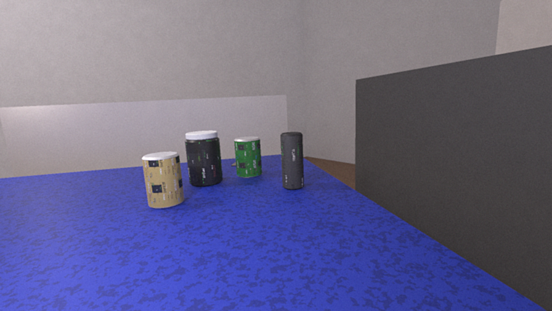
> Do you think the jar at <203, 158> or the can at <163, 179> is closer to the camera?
can
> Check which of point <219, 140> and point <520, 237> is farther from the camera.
point <219, 140>
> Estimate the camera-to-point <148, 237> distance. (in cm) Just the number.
46.1
